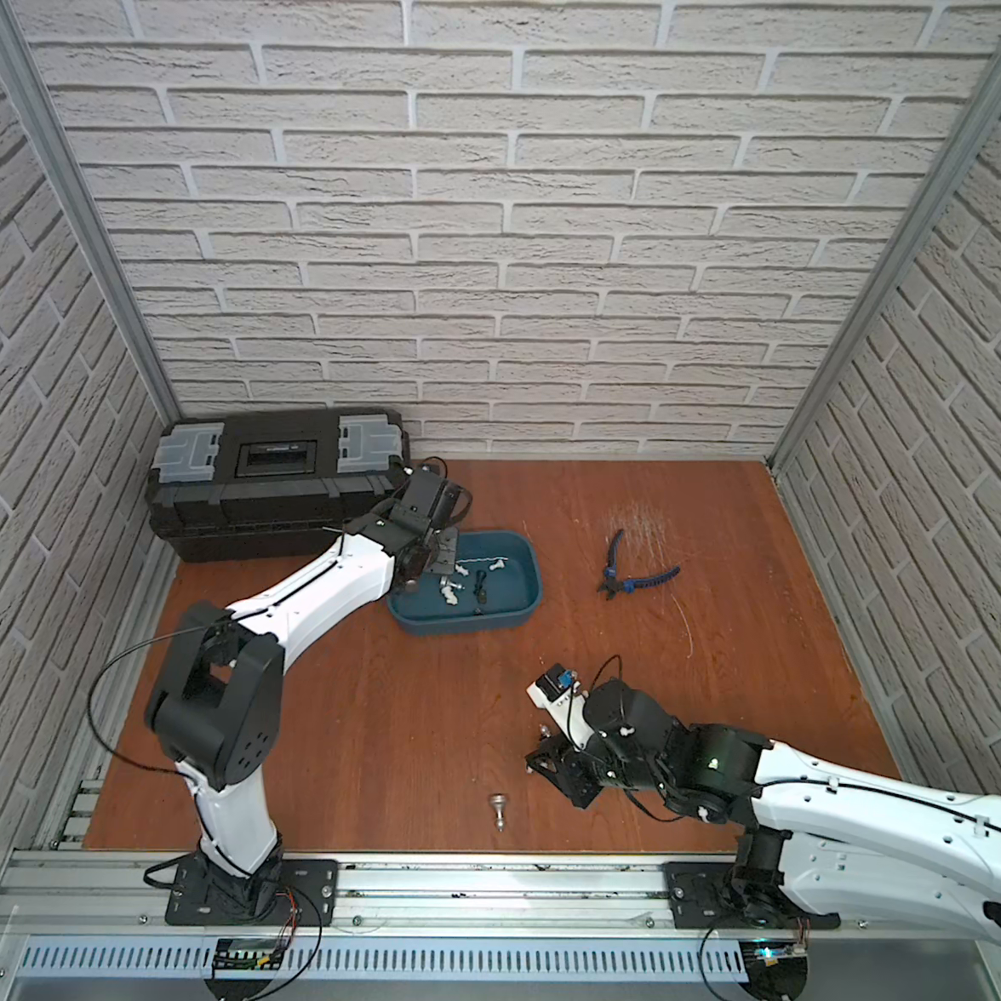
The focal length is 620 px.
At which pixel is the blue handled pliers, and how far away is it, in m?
(611, 585), 1.032 m
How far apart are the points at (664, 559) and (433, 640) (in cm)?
43.0
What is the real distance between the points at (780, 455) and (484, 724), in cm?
81.6
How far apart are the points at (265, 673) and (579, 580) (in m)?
0.681
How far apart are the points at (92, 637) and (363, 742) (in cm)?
45.2
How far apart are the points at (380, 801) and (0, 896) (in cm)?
47.4
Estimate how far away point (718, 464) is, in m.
1.236
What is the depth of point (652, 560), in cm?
107.9
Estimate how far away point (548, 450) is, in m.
1.263
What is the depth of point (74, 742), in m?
0.907
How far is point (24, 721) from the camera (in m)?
0.792
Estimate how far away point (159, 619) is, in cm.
100.8
